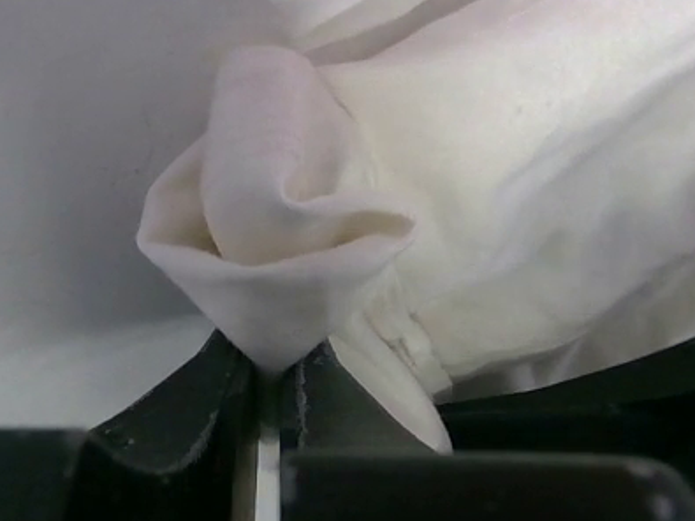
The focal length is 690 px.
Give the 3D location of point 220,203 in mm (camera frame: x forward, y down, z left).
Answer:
(106, -9, 20)

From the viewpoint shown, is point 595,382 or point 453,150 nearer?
point 453,150

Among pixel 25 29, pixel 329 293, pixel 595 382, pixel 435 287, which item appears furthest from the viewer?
pixel 595 382

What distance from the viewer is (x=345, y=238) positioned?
4.45 inches

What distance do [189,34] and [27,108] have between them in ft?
0.09

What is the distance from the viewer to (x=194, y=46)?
107 mm

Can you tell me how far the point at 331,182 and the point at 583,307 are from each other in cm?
9.7

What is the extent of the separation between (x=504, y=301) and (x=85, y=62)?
116mm

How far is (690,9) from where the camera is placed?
0.429 ft

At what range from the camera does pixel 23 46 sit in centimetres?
9.4

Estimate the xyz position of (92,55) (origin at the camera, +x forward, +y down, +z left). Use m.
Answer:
(0.100, -0.031, 0.038)

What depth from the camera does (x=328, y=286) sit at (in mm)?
111

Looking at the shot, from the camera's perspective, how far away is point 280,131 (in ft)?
0.35

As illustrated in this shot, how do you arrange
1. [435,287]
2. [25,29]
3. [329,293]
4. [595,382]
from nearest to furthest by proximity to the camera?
[25,29]
[329,293]
[435,287]
[595,382]

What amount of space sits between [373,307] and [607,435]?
7.1 centimetres

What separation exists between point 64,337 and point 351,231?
0.06 meters

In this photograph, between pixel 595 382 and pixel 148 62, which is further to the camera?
pixel 595 382

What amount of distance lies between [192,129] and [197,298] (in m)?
0.03

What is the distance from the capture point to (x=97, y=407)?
145 mm

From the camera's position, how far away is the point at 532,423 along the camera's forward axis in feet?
0.60

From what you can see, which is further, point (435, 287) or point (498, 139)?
point (435, 287)

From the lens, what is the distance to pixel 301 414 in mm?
87

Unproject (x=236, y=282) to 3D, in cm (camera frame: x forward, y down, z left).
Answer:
(10.8, 0.3, 1.8)
